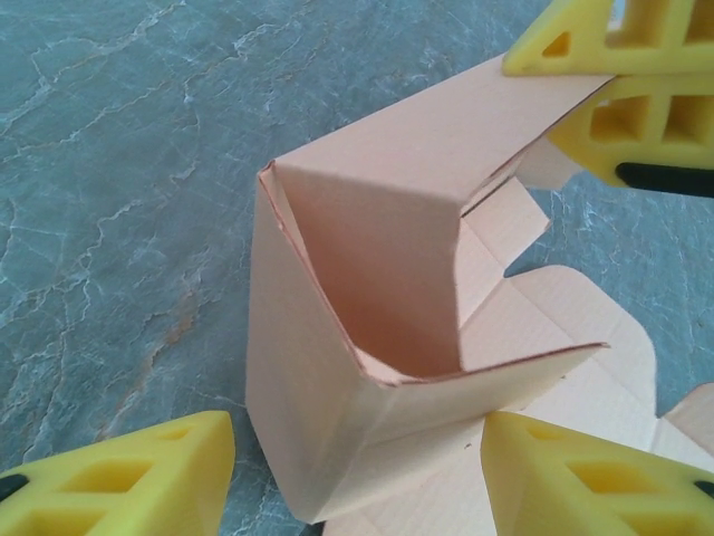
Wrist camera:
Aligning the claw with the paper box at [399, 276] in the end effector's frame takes 0.7 centimeters right and 4.1 centimeters up.
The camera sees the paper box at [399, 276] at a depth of 7.0 centimeters.
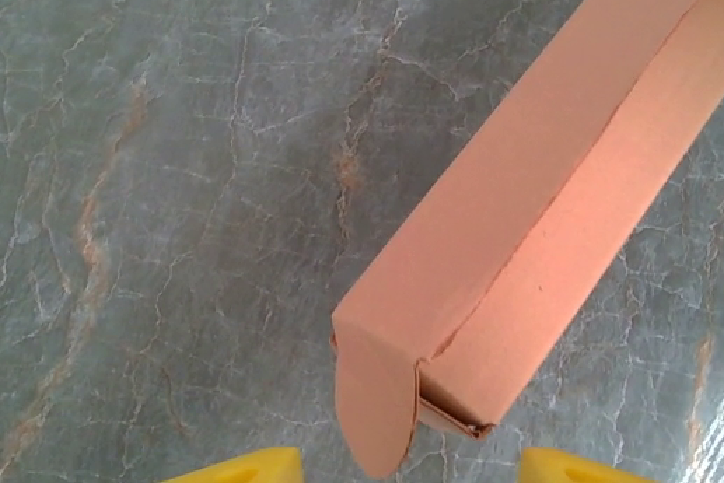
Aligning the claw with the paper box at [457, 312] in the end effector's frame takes 0.9 centimeters right and 1.6 centimeters up.
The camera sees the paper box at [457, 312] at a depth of 11.1 centimeters.
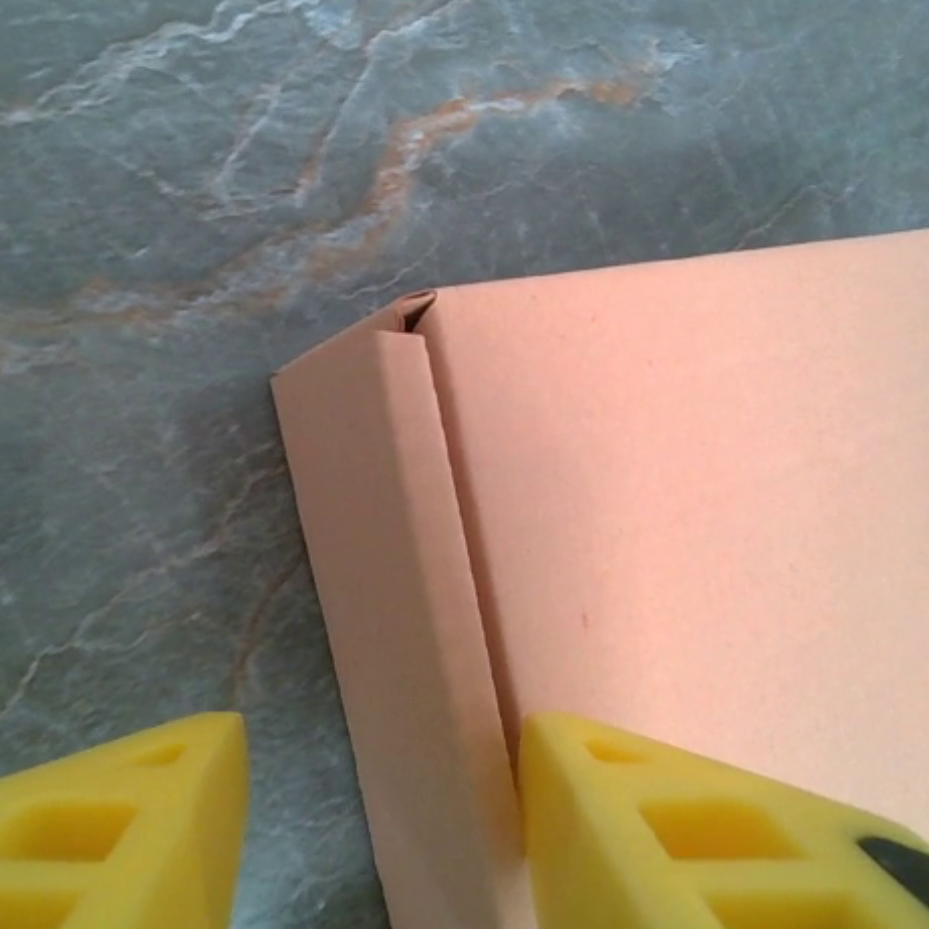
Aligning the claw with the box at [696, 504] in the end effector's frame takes 4.4 centimeters right and 1.8 centimeters up.
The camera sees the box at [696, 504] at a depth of 11.0 centimeters.
